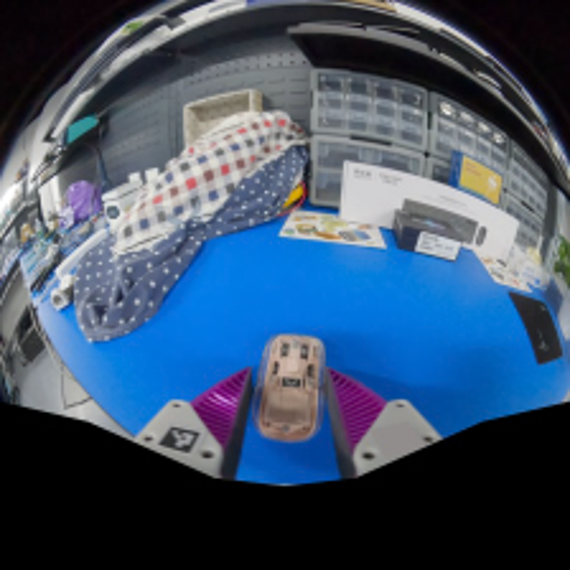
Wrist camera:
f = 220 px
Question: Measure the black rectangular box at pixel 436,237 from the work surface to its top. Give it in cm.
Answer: The black rectangular box at pixel 436,237 rises 5.4 cm from the work surface.

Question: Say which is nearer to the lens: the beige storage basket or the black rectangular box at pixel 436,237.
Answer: Comparing how far the beige storage basket and the black rectangular box at pixel 436,237 are from the camera, the nearer is the black rectangular box.

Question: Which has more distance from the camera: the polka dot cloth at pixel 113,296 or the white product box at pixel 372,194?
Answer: Between the white product box at pixel 372,194 and the polka dot cloth at pixel 113,296, the one lying at greater depth is the white product box.

